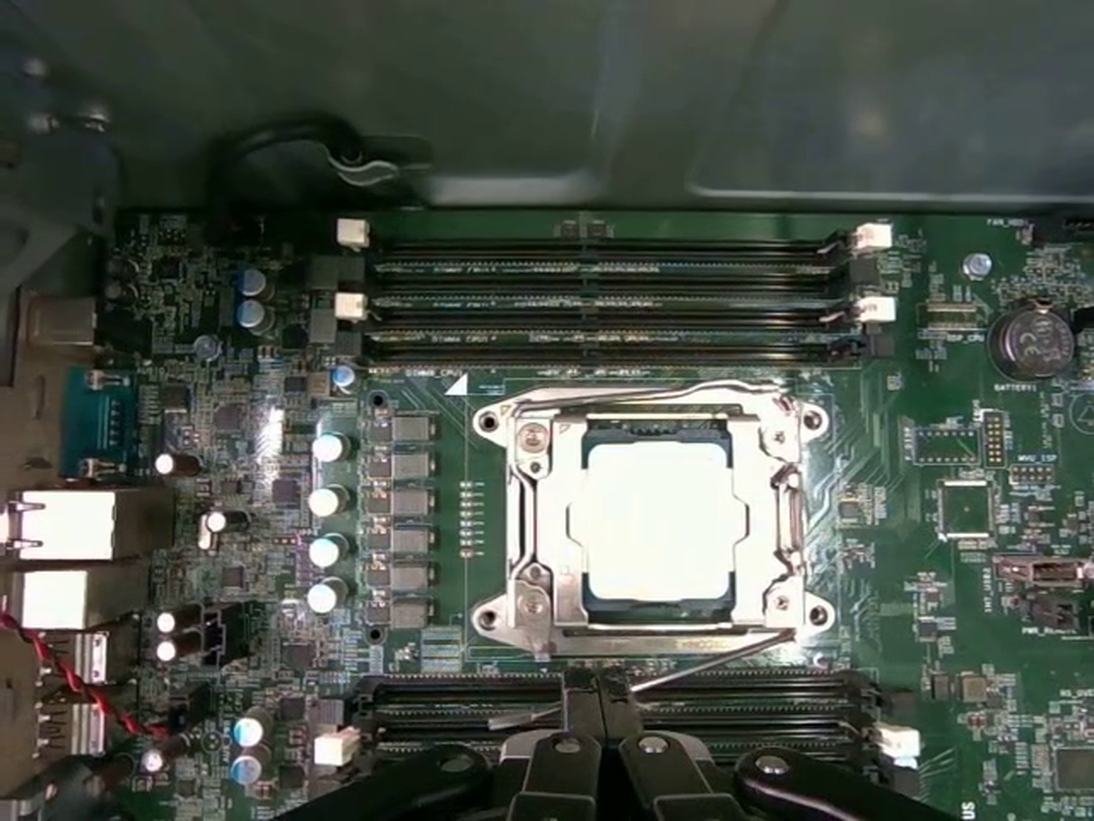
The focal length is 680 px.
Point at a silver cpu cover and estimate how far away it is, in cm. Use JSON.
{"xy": [677, 513], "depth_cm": 18.7}
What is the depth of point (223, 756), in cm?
18.7
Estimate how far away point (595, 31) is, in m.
0.126
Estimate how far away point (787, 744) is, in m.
0.186
